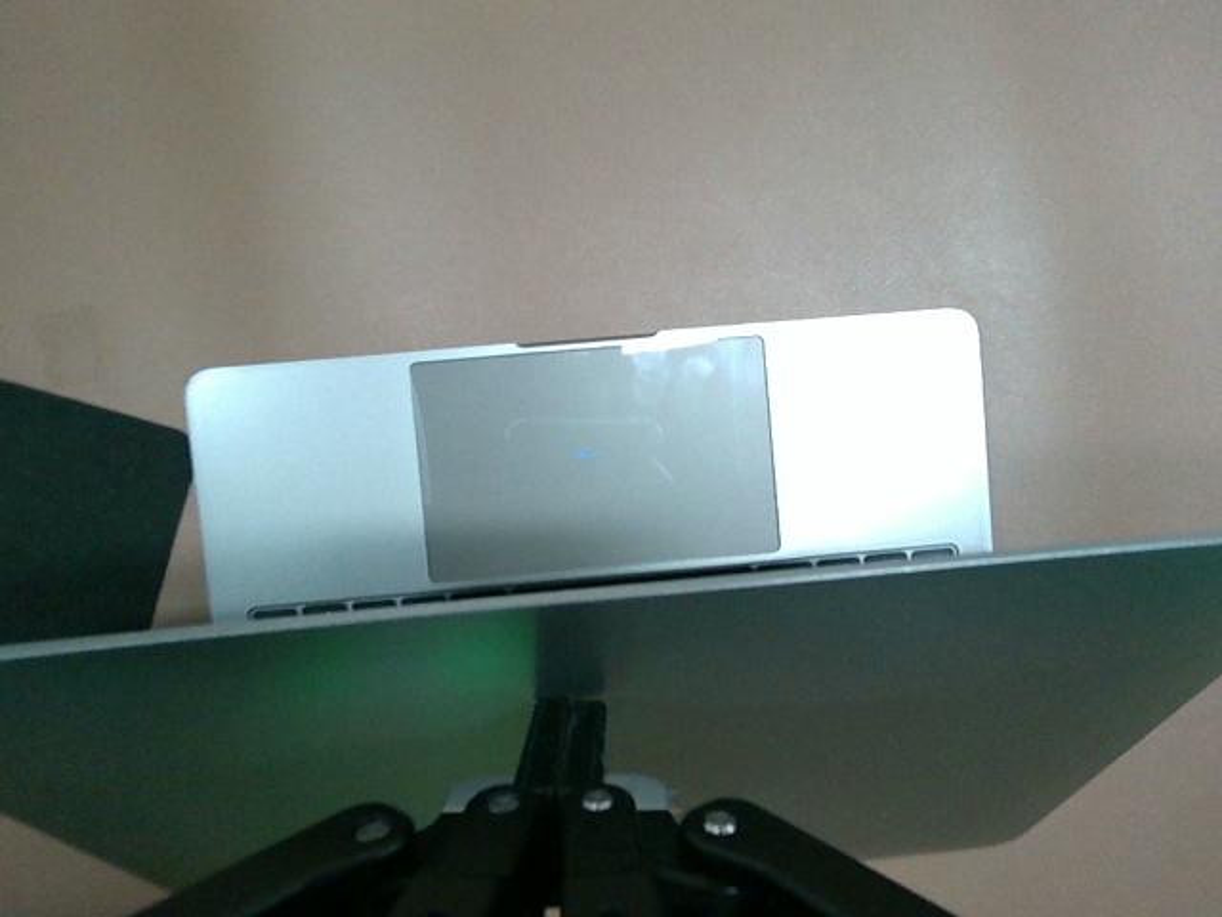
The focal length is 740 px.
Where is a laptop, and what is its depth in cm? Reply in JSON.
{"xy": [434, 476], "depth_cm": 28.0}
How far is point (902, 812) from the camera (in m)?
0.247
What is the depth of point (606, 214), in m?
0.287
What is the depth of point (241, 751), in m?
0.171
